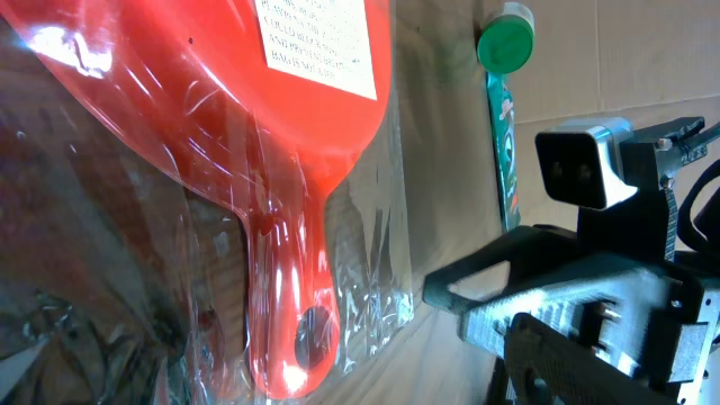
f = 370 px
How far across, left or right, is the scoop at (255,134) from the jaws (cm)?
left by 3.2 cm
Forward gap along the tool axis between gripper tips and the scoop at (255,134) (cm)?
3.9 cm
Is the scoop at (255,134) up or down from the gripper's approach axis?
up
